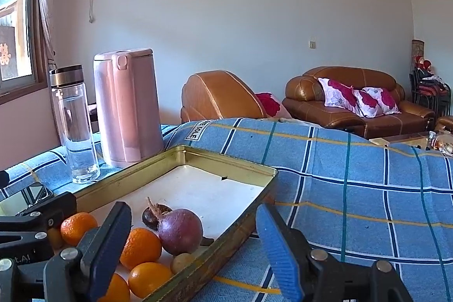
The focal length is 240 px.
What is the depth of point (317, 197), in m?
0.32
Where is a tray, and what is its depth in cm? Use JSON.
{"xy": [231, 185], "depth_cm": 37.3}
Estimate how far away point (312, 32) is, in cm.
243.3
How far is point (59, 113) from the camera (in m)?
0.38
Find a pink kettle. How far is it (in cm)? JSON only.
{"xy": [127, 108], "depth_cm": 37.6}
